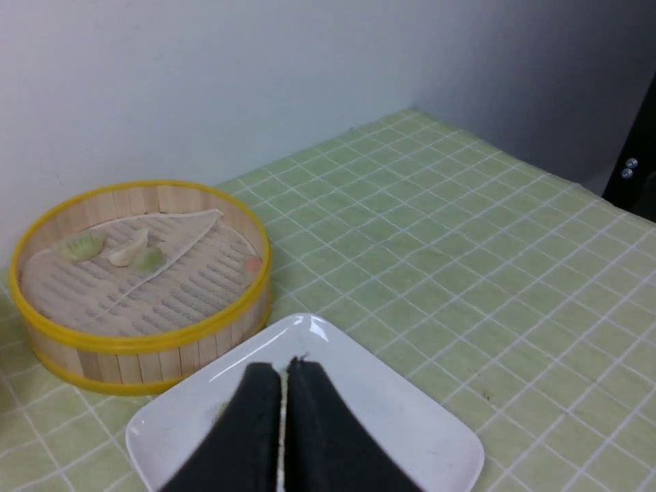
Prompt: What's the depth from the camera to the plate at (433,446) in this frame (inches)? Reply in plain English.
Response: Seen from the camera, the plate at (433,446) lies at a depth of 20.8 in.

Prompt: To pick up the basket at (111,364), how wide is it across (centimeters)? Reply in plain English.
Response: The physical width of the basket at (111,364) comes out to 25.0 cm.

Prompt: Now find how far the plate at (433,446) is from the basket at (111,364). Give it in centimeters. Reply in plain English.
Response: A straight line from the basket at (111,364) to the plate at (433,446) would be 28.9 cm long.

